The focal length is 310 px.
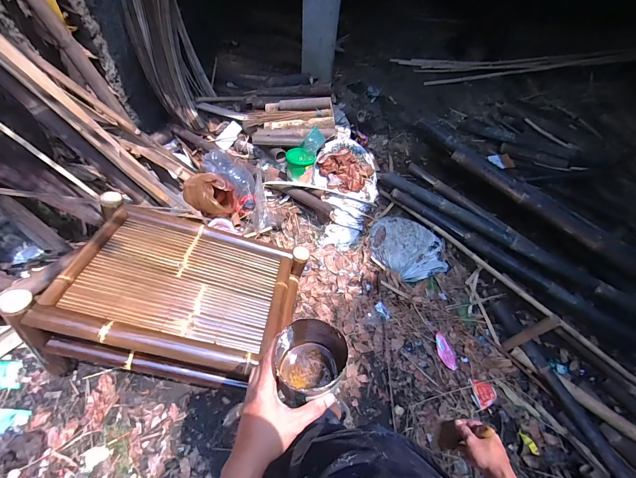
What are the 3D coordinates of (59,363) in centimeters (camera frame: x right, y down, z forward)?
(-95.4, 45.9, 115.6)

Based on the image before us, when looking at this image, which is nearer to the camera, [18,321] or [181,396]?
[18,321]

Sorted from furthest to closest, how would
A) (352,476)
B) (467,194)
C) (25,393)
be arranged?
(467,194) → (25,393) → (352,476)

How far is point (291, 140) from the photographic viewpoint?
1.88 meters

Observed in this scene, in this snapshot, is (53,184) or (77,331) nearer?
(77,331)

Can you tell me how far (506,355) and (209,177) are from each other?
194.7 cm

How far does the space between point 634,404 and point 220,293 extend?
2.27m

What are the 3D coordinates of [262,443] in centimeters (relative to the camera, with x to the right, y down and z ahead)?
(-7.1, 26.1, 40.0)

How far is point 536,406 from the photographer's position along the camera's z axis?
1654 millimetres

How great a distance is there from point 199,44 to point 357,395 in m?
2.57

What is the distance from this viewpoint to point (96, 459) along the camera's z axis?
1.10 m

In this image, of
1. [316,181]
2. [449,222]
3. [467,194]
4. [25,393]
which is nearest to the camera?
[25,393]

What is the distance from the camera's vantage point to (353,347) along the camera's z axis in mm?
1587

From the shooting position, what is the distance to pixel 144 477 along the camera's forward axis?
110.8cm

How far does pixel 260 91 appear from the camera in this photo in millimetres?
2336

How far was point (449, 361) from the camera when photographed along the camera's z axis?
1.70 meters

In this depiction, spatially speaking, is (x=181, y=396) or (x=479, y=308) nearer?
(x=181, y=396)

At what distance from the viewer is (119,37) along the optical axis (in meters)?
1.88

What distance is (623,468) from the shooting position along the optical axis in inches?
58.69

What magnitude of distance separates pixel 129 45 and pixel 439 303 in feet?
8.13

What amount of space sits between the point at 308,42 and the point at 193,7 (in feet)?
2.96

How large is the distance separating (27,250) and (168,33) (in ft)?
5.34

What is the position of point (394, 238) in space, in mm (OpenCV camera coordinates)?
(473, -1, 1941)
